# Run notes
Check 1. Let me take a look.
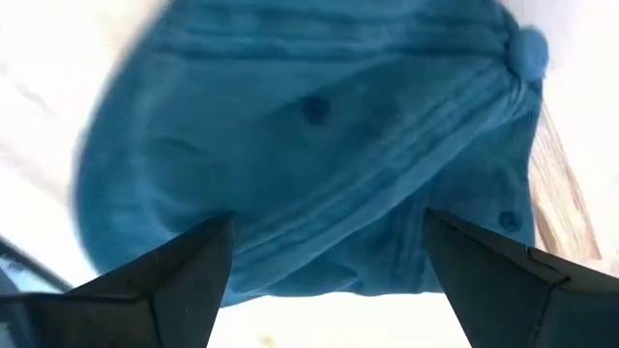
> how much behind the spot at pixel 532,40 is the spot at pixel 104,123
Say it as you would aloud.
Four centimetres.
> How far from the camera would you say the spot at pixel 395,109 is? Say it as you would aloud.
Eleven centimetres.
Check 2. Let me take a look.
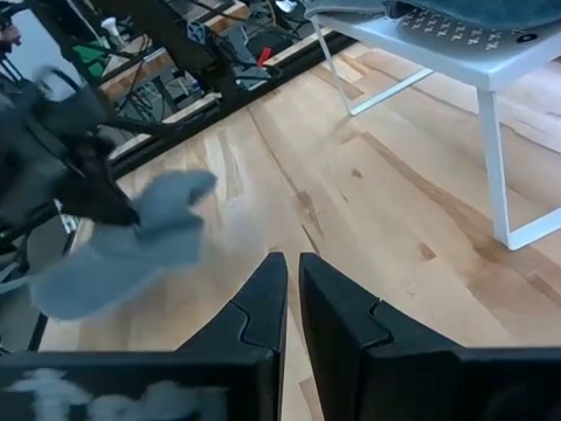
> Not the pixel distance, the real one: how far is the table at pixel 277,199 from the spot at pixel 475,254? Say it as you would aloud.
Twenty-four centimetres.
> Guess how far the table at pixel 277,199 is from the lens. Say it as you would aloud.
Forty-eight centimetres.
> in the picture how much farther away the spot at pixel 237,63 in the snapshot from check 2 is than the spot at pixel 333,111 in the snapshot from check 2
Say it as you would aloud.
Seventeen centimetres.
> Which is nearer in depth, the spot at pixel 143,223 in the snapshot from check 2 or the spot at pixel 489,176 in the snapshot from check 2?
The spot at pixel 489,176 in the snapshot from check 2.
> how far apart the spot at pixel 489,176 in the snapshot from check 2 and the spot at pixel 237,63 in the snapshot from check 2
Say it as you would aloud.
Sixty centimetres.
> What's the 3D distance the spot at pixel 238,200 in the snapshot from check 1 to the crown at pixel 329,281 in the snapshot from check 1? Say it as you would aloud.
Five centimetres.
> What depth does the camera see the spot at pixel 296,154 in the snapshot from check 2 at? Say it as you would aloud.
Fifty-four centimetres.
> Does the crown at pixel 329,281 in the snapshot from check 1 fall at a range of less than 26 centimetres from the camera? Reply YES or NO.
YES.
